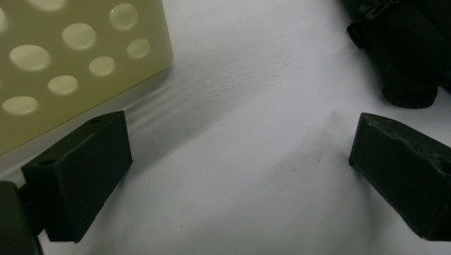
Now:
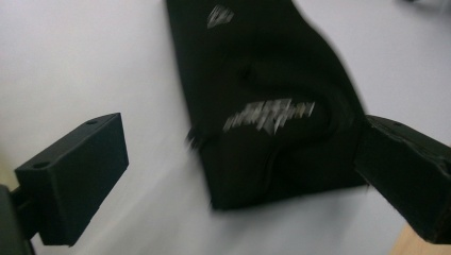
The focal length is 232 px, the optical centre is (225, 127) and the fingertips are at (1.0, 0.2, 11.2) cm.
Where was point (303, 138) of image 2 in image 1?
out of view
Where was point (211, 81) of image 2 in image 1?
out of view
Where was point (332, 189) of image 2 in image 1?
out of view
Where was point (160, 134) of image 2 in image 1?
[308, 17]
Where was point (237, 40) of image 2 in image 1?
out of view
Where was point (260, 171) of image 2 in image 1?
out of view
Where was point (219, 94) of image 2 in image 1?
out of view
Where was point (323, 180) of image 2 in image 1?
out of view
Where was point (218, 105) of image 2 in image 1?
out of view
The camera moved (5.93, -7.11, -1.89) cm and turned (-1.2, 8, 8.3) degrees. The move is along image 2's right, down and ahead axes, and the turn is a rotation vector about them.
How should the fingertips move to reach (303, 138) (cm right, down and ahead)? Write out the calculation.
In image 1: out of view, so can't triangulate
Depth by eye ≈ 12.6 cm
Right of the camera = (x − centre x) × depth ÷ focal length = (303 − 225) × 12.6 ÷ 232 = 4.2 cm
Down from the camera = (y − centre y) × depth ÷ focal length = (138 − 127) × 12.6 ÷ 232 = 0.6 cm
From the fingertips = (right, down, depth) − fingertips = (4.2, 0.6, 12.6) − (1.0, 0.2, 11.2) = (3.2, 0.4, 1.4) cm
Between the fingers? maybe
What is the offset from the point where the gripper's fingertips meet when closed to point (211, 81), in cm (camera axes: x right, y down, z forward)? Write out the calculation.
In image 1: out of view, so can't triangulate
Depth by eye ≈ 15.8 cm
Right of the camera = (x − centre x) × depth ÷ focal length = (211 − 225) × 15.8 ÷ 232 = -1.0 cm
Down from the camera = (y − centre y) × depth ÷ focal length = (81 − 127) × 15.8 ÷ 232 = -3.1 cm
From the fingertips = (right, down, depth) − fingertips = (-1.0, -3.1, 15.8) − (1.0, 0.2, 11.2) = (-2.0, -3.3, 4.6) cm
Between the fingers? no
